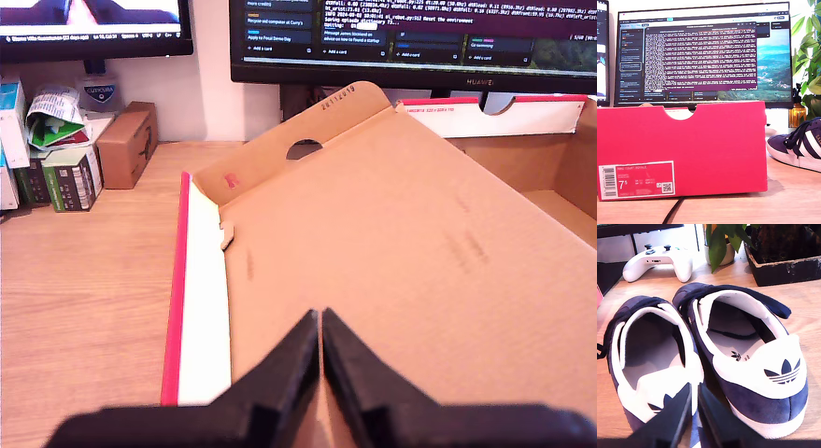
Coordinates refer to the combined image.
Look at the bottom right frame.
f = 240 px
Need depth of the dark plant pot at column 789, row 262 from the camera. Measure in millimetres. Return JSON. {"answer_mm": 406}
Which of the point at column 670, row 237 or the point at column 756, row 245 is the shorter distance from the camera? Return JSON. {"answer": "point at column 756, row 245"}
What's the z-distance of the white game controller at column 658, row 262 from the camera, in millimetres? Return JSON. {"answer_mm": 514}
How far off is the point at column 646, row 253 from whoever took this picture, in millimetres? Return JSON. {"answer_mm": 528}
